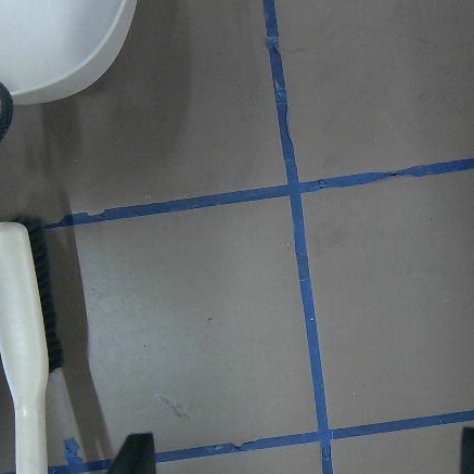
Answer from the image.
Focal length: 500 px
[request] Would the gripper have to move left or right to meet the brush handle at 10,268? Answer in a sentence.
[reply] The answer is left.
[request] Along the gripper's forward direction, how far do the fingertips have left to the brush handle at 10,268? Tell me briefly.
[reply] Around 0.259 m to go.
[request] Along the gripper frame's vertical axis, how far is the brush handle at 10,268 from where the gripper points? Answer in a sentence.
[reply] Shift 0.023 m up to line up.
